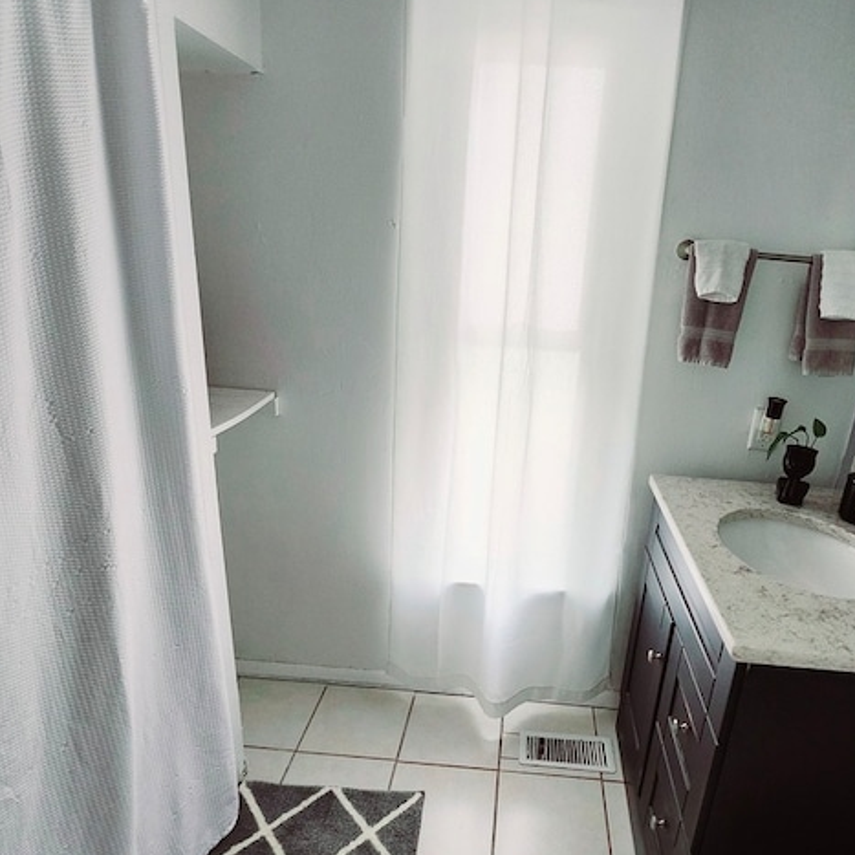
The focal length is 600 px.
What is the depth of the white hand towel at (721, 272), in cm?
165.9
